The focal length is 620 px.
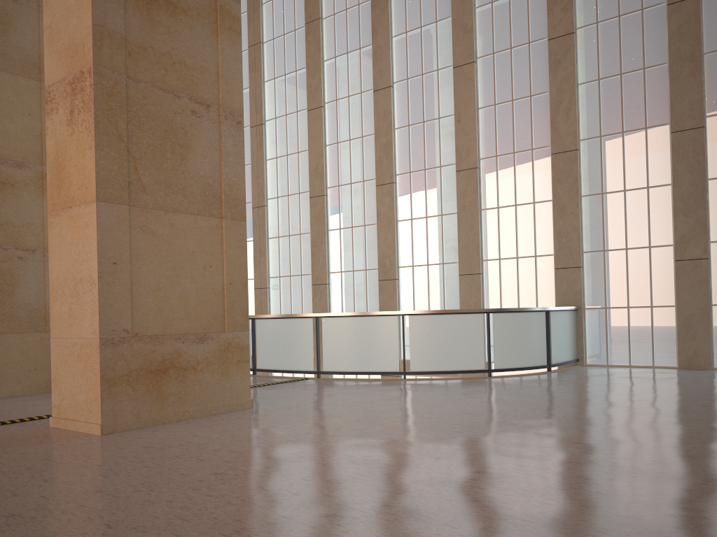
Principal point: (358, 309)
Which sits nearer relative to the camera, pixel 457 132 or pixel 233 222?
pixel 233 222

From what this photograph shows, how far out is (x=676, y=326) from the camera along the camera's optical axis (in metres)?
17.0

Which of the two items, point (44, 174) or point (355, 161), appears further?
point (355, 161)

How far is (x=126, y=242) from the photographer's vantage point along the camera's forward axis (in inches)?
382

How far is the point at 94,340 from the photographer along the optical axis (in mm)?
9364

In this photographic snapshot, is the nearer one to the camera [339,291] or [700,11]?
[700,11]

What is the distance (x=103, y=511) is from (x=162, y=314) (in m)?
5.05

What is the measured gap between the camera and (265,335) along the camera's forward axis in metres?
17.7

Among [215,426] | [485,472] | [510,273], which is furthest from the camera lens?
[510,273]

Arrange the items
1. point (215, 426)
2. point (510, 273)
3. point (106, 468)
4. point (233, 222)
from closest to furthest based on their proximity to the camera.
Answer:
point (106, 468) < point (215, 426) < point (233, 222) < point (510, 273)

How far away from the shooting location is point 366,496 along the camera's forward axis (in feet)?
19.1

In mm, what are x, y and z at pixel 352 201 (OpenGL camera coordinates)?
(-228, 4113, -23707)

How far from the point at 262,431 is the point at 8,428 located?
14.4 feet

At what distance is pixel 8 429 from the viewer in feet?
32.8

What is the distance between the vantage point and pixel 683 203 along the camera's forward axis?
16.7 meters

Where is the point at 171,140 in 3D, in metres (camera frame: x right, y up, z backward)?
(-3.15, 2.84, -10.45)

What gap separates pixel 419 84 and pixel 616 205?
824 centimetres

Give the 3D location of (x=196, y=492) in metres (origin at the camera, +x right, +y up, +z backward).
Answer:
(-1.59, -1.80, -6.08)

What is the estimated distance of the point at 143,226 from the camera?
32.7 ft

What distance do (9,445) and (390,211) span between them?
1604 cm

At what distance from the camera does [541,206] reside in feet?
63.2

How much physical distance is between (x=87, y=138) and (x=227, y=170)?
8.49 feet

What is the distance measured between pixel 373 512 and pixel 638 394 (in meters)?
8.67
